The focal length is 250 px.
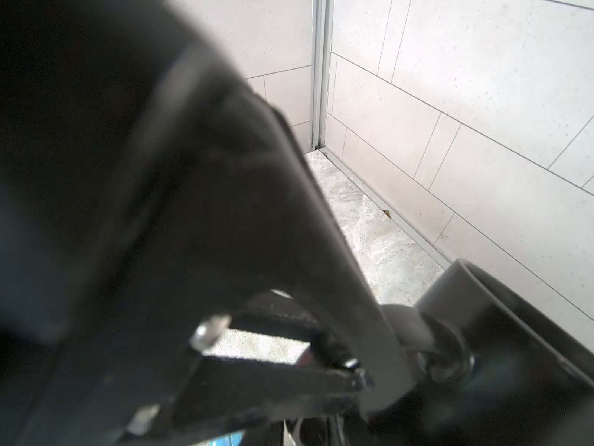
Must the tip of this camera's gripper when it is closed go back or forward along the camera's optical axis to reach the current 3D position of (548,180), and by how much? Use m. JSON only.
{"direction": "forward", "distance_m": 0.213}

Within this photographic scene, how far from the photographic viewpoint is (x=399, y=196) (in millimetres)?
532

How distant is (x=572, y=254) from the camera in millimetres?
303

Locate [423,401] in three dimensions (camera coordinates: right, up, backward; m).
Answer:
(0.044, -0.058, -0.082)

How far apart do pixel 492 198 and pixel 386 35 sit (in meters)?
0.305

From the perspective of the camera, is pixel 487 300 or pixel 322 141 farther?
pixel 322 141

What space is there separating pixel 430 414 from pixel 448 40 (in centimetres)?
43.6

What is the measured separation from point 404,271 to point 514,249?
0.158 meters

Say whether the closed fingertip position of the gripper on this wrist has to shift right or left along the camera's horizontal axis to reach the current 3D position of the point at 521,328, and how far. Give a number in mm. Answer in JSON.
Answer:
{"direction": "right", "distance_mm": 63}

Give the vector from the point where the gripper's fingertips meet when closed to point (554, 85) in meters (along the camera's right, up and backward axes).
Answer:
(0.280, 0.197, -0.185)

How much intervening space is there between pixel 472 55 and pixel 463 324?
388mm

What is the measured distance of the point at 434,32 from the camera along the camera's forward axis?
0.369 m

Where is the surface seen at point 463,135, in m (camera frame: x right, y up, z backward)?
(0.250, 0.121, -0.376)

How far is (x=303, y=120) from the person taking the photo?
670mm

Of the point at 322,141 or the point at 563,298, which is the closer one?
the point at 563,298

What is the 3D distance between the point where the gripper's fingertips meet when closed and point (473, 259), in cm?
45.5

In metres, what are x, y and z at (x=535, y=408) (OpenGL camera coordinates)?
(0.066, -0.048, -0.064)

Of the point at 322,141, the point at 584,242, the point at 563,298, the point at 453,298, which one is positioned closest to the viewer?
the point at 453,298

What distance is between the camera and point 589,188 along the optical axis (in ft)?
0.899

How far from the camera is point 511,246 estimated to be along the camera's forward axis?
0.364 metres

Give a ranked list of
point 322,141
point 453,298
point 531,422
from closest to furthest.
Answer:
point 531,422, point 453,298, point 322,141

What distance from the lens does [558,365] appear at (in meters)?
0.062

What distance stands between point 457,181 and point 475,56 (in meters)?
0.162

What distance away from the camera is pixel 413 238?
496 millimetres

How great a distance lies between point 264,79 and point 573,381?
2.029 ft

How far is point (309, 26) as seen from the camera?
544mm
